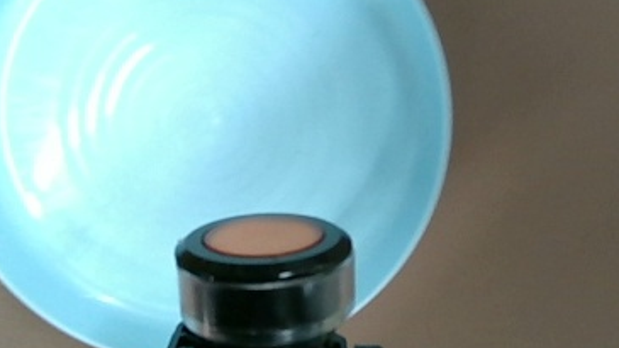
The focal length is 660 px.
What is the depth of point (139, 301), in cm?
26.1
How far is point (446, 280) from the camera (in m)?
0.284
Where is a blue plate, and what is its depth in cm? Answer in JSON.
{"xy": [194, 63], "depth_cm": 24.8}
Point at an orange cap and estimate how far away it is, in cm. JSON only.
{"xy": [267, 241], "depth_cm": 13.0}
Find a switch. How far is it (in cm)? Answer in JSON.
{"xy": [267, 279], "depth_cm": 11.5}
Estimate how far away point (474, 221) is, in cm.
28.0
